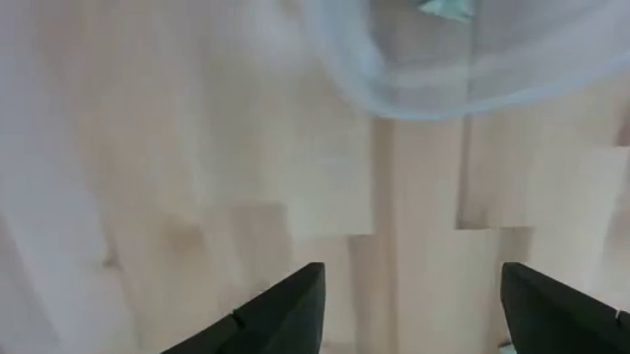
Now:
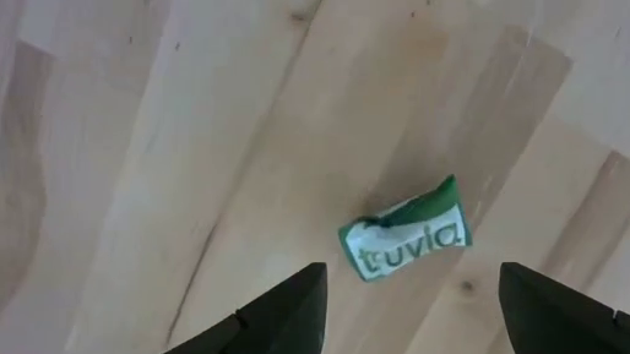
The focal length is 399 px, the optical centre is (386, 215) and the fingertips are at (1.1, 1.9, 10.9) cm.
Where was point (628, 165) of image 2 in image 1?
[365, 238]
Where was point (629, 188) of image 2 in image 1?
[376, 249]
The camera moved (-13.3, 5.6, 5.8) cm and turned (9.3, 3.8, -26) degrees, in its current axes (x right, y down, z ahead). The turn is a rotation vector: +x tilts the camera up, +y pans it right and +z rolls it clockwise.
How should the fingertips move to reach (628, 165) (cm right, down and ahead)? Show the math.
Match in image 1: (365, 238)
Lens distortion: small
With the camera's turn undone = (365, 238) rotated by (-9.3, -3.8, 26) degrees = (316, 284)
Disparity in x = 316 − 628 = -312 px
Pixels from centre = 316 − 386 = -70 px
Depth = (focal length × move right − pixels from centre × move ahead) / disparity = (399 × (-13.3) − (-70) × 5.8) / (-312) = (-5306.7 − (-406)) / (-312) = -4900.7 / (-312) = 15.7 cm
Right of the camera = (x − centre x) × depth / focal length = (628 − 386) × 15.7 / 399 = 9.5 cm
Down from the camera = (y − centre y) × depth / focal length = (165 − 215) × 15.7 / 399 = -2.0 cm
Offset = (right, down, depth) − fingertips = (9.5, -2.0, 15.7) − (1.1, 1.9, 10.9) = (8.4, -3.9, 4.8) cm
If I closed now, would that point be between the fingertips? no
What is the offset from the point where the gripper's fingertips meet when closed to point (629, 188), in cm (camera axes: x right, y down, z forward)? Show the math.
Match in image 1: (376, 249)
Lens distortion: small
With the camera's turn undone = (376, 249) rotated by (-9.3, -3.8, 26) degrees = (321, 300)
Disparity in x = 321 − 629 = -308 px
Pixels from centre = 321 − 386 = -65 px
Depth = (focal length × move right − pixels from centre × move ahead) / disparity = (399 × (-13.3) − (-65) × 5.8) / (-308) = (-5306.7 − (-377)) / (-308) = -4929.7 / (-308) = 16.0 cm
Right of the camera = (x − centre x) × depth / focal length = (629 − 386) × 16.0 / 399 = 9.7 cm
Down from the camera = (y − centre y) × depth / focal length = (188 − 215) × 16.0 / 399 = -1.1 cm
Offset = (right, down, depth) − fingertips = (9.7, -1.1, 16.0) − (1.1, 1.9, 10.9) = (8.6, -3.0, 5.1) cm
If I closed now, would that point be between the fingertips? no
